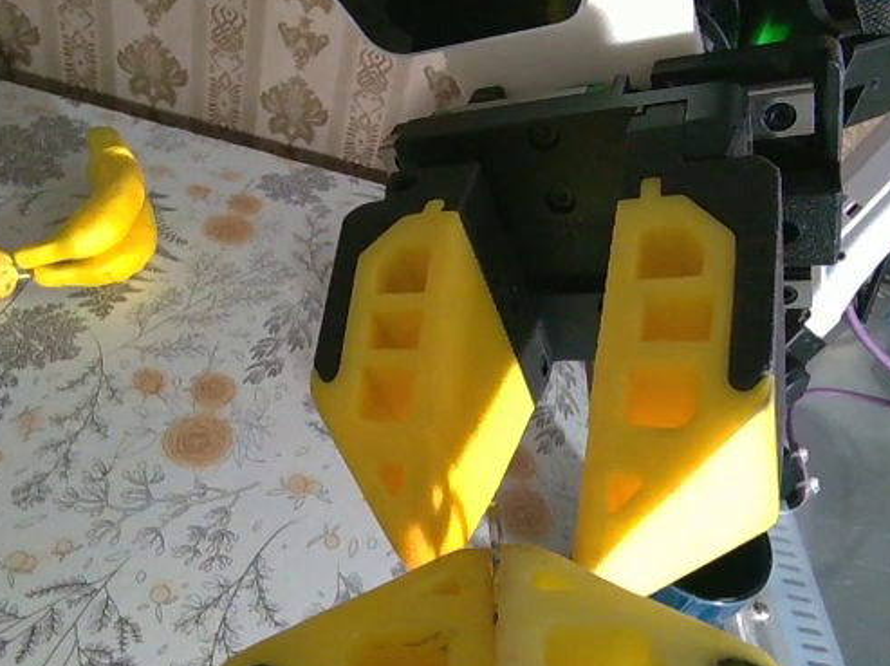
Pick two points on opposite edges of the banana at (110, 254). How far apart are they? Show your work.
True size ≈ 7.7 cm
Edge pixels: (61, 286), (156, 227)
Size in the image = sqrt((156 - 61)^2 + (286 - 227)^2) = 112 px
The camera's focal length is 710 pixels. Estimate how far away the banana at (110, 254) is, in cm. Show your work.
Depth = focal length * true size / size in the image = 710 * 7.7 / 112 = 48.8 cm
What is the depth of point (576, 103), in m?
0.14
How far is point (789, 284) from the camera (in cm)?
15.6
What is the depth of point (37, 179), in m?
0.55
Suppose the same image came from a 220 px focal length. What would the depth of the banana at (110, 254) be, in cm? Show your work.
Depth = focal length * true size / size in the image = 220 * 7.7 / 112 = 15.1 cm
